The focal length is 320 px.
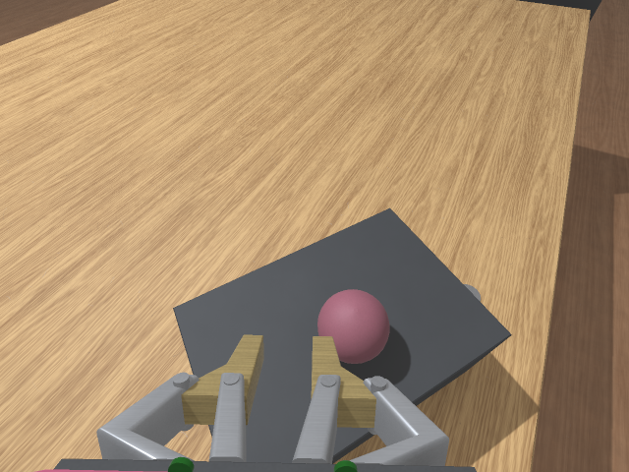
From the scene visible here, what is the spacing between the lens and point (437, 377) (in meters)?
0.19

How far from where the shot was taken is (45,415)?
0.27 m

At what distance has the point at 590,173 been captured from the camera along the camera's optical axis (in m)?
1.41

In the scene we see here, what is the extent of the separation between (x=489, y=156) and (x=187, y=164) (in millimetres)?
431

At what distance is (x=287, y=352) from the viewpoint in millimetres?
205

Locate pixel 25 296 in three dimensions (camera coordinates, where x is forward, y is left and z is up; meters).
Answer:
(0.335, 0.303, -0.063)

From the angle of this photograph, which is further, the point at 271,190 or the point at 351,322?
the point at 271,190

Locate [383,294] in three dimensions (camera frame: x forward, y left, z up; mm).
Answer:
(228, -49, -42)

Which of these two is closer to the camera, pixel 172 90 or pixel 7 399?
pixel 7 399

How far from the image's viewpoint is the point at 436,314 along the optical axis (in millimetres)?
218

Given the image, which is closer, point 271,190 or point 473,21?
point 271,190

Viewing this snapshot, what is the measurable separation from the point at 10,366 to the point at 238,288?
24.2cm

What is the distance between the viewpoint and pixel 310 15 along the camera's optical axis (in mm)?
801

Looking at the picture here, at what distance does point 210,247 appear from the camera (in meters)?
0.37

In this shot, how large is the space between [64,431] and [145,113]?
472mm

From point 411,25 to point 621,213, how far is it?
1191 millimetres

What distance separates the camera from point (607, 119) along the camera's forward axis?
165.7 centimetres
